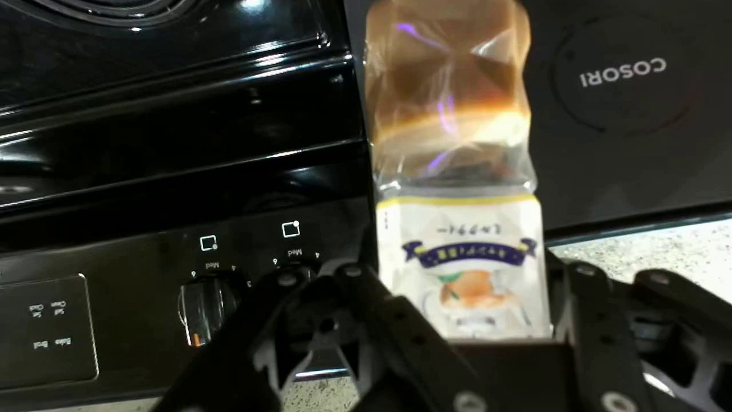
**Question:** Camera distance of the bottle at column 454, row 161?
**Answer:** Approximately 15.0 cm

**Question:** At what distance from the camera does the surface at column 270, row 243 appear?
**Answer:** Approximately 34.3 cm

**Question:** What's the distance to the surface at column 620, row 369 from the camera position?
**Answer:** Approximately 7.8 cm

**Question:** Give me the range from the camera to the surface at column 279, row 143.
**Answer:** Approximately 37.9 cm

